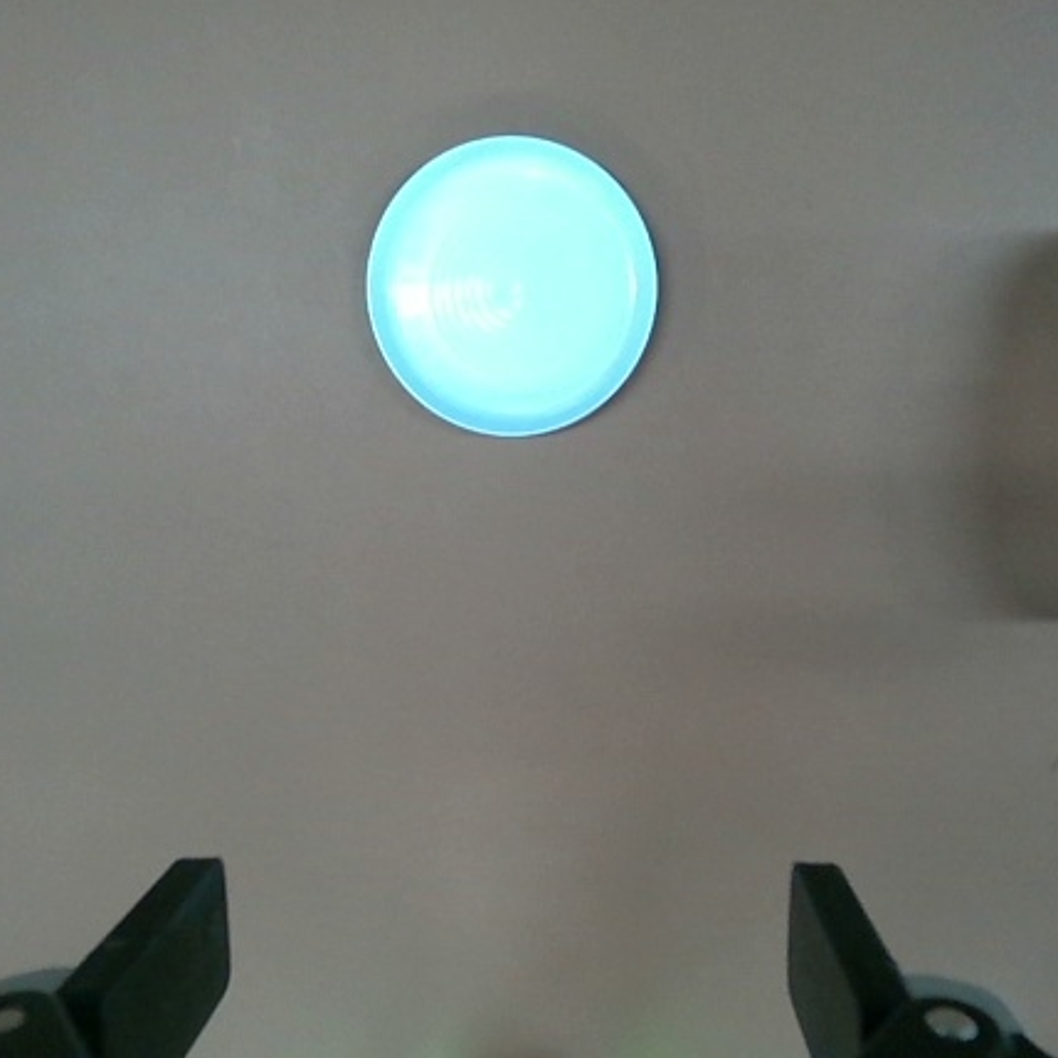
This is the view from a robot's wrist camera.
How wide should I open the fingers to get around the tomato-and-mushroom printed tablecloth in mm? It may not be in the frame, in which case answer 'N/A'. N/A
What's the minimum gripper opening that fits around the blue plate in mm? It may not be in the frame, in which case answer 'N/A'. Approximately 186 millimeters.
